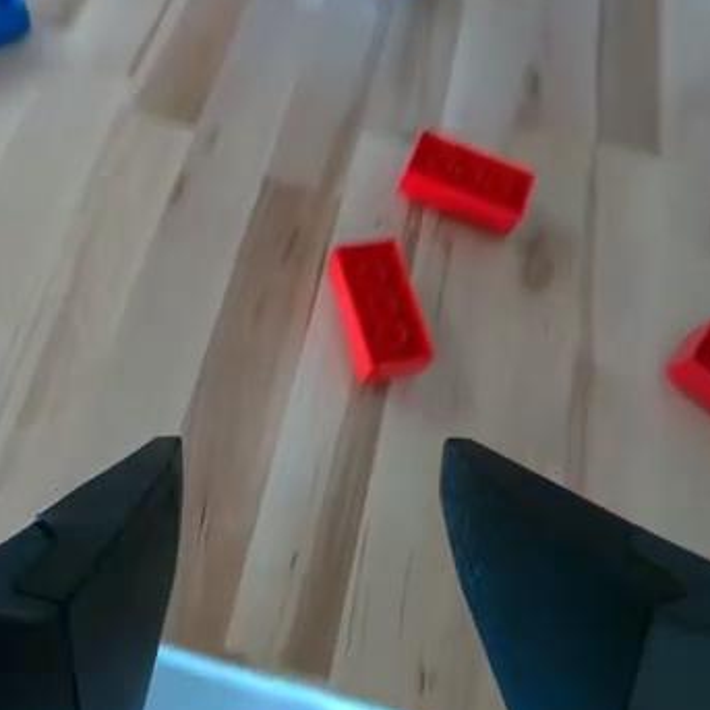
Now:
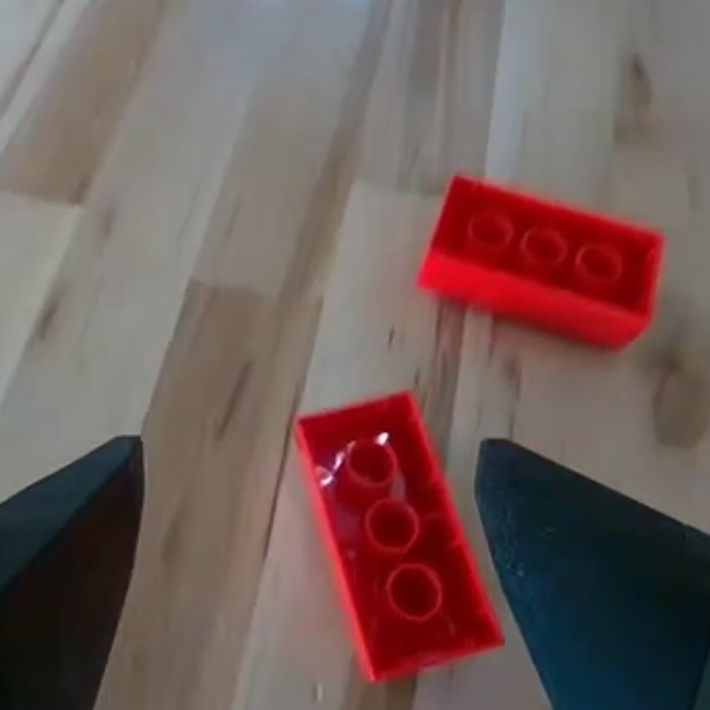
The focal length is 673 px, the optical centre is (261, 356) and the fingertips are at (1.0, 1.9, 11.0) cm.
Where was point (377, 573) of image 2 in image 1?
[374, 323]
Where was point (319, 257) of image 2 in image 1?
[340, 172]
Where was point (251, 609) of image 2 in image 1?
[300, 352]
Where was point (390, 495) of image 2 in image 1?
[382, 289]
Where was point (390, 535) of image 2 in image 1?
[382, 307]
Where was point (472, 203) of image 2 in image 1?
[432, 147]
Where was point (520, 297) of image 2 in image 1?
[455, 201]
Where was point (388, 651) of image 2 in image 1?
[378, 358]
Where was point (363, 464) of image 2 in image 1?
[367, 273]
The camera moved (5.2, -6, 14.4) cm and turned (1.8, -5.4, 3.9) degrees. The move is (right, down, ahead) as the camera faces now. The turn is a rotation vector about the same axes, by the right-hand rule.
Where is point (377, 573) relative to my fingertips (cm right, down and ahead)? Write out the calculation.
In image 1: (374, 323)
Lens distortion: small
Corrected for the turn = (374, 323) rotated by (-1.8, 5.4, -3.9) degrees = (438, 334)
Shift in y = 334 - 573 = -239 px
Pixels from centre = 334 - 356 = -22 px
Depth = (focal length * move down - pixels from centre * move ahead) / shift = (673 * (-6) - (-22) * 14.4) / (-239) = (-4038 - (-316.8)) / (-239) = -3721.2 / (-239) = 15.6 cm
Right of the camera = (x - centre x) * depth / focal length = (377 - 261) * 15.6 / 673 = 2.7 cm
Down from the camera = (y - centre y) * depth / focal length = (573 - 356) * 15.6 / 673 = 5.0 cm
Offset = (right, down, depth) - fingertips = (2.7, 5.0, 15.6) - (1.0, 1.9, 11.0) = (1.7, 3.1, 4.6) cm
Would closing now pinch that exact spot? no
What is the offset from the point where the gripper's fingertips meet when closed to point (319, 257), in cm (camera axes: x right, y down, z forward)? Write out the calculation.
In image 1: (340, 172)
Lens distortion: small
Corrected for the turn = (340, 172) rotated by (-1.8, 5.4, -3.9) degrees = (392, 185)
Shift in x = 392 - 319 = 73 px
Pixels from centre = 392 - 261 = 131 px
Depth = (focal length * move right - pixels from centre * move ahead) / shift = (673 * 5.2 - 131 * 14.4) / 73 = (3499.6 - 1886.4) / 73 = 1613.2 / 73 = 22.1 cm
Right of the camera = (x - centre x) * depth / focal length = (319 - 261) * 22.1 / 673 = 1.9 cm
Down from the camera = (y - centre y) * depth / focal length = (257 - 356) * 22.1 / 673 = -3.3 cm
Offset = (right, down, depth) - fingertips = (1.9, -3.3, 22.1) - (1.0, 1.9, 11.0) = (0.9, -5.2, 11.1) cm
Would closing now pinch that exact spot? no
